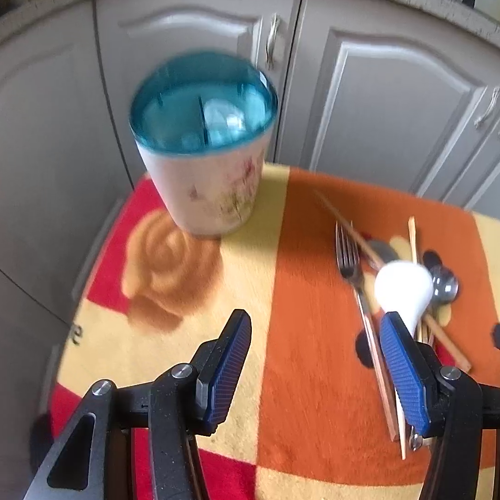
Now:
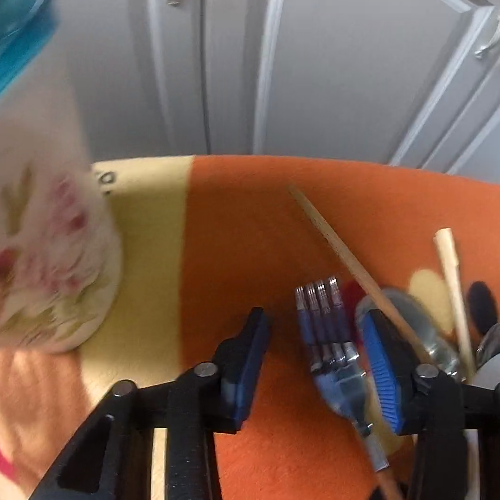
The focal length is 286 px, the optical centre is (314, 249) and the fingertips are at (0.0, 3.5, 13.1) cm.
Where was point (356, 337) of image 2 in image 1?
[359, 256]
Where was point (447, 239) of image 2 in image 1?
[412, 222]
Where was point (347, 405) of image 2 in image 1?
[351, 280]
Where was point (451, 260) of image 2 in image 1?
[414, 234]
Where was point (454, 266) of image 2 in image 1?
[416, 236]
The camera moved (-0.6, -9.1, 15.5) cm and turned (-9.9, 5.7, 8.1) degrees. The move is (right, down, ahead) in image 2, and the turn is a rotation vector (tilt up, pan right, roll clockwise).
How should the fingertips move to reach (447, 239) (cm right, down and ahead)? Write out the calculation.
Match in image 1: (412, 222)
Lens distortion: large, but it has little effect on this depth
With the camera's turn undone = (412, 222) rotated by (9.9, -5.7, -8.1) degrees = (376, 161)
Shift in y = 161 − 239 = -78 px
Pixels from centre = 161 − 249 = -88 px
Depth = (focal length × move down − pixels from centre × move ahead) / shift = (286 × (-9.1) − (-88) × 15.5) / (-78) = (-2602.6 − (-1364)) / (-78) = -1238.6 / (-78) = 15.9 cm
Right of the camera ≈ 8.0 cm
Down from the camera ≈ -0.6 cm
Offset = (right, down, depth) − fingertips = (8.0, -0.6, 15.9) − (0.0, 3.5, 13.1) = (8.0, -4.1, 2.8) cm
Would closing now pinch that exact spot? no
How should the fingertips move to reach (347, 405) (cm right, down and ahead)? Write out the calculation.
Match in image 1: (351, 280)
Lens distortion: too large to triangulate
Depth ≈ 11.3 cm
Right of the camera ≈ 1.4 cm
Down from the camera ≈ 6.9 cm
Offset = (right, down, depth) − fingertips = (1.4, 6.9, 11.3) − (0.0, 3.5, 13.1) = (1.4, 3.4, -1.8) cm
Would closing now pinch that exact spot? no
